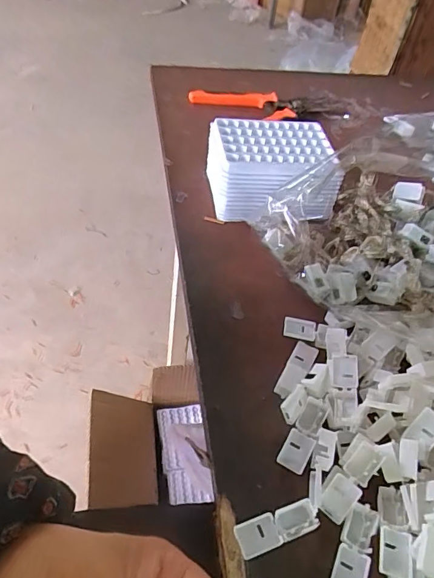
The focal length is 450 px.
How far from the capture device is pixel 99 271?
1.384m

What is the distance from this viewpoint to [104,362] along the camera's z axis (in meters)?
1.179

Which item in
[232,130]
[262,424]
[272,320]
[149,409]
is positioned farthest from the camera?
[149,409]

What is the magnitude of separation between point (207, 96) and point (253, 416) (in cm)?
48.4

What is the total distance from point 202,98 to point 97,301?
2.659 ft

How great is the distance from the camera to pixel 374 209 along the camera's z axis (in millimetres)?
421

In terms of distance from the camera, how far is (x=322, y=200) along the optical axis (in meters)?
0.466

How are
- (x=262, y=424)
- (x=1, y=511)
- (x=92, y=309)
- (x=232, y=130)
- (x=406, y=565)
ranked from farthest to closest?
(x=92, y=309) → (x=232, y=130) → (x=262, y=424) → (x=406, y=565) → (x=1, y=511)

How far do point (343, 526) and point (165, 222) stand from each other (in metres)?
1.260

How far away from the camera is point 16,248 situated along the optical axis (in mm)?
1404

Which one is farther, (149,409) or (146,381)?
(146,381)

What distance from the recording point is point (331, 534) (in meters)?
0.296

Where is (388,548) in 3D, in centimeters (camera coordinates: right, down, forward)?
(10.8, 16.3, 28.2)

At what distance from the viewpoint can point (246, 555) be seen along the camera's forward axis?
0.897ft

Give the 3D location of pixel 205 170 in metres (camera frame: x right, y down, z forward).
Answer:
(-0.014, -0.141, 0.535)

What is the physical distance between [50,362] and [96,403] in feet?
1.202

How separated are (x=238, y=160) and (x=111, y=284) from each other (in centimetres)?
98.7

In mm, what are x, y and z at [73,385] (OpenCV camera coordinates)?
(-358, 240, 1121)

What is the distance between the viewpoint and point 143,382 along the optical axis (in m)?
1.156

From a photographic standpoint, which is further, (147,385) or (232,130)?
(147,385)

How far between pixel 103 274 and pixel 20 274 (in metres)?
0.236

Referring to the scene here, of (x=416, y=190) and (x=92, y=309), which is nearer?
(x=416, y=190)

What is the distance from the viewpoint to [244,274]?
17.00 inches
